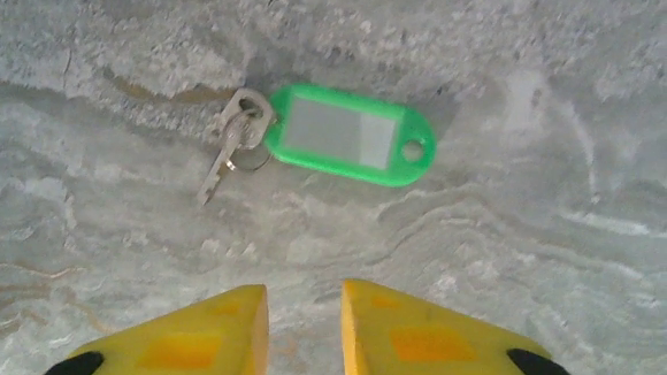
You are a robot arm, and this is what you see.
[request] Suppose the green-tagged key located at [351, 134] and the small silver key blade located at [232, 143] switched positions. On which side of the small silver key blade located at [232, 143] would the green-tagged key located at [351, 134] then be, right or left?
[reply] left
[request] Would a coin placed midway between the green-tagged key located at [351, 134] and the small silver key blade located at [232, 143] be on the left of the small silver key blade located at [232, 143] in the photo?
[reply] no
